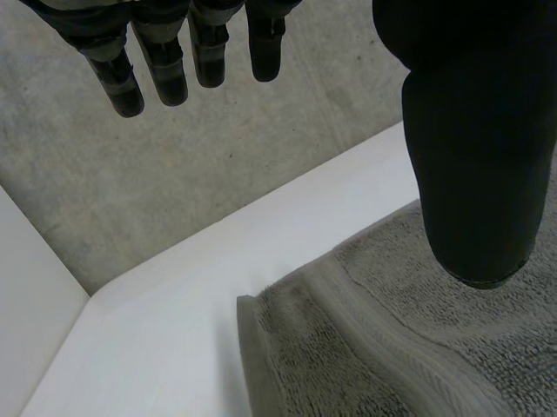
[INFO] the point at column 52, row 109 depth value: 22.0 inches
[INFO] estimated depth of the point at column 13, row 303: 17.8 inches
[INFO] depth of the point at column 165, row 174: 24.6 inches
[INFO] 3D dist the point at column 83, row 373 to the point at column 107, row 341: 1.8 inches
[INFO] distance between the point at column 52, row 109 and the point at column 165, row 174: 8.0 inches
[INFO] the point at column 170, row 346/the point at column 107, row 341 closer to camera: the point at column 170, row 346
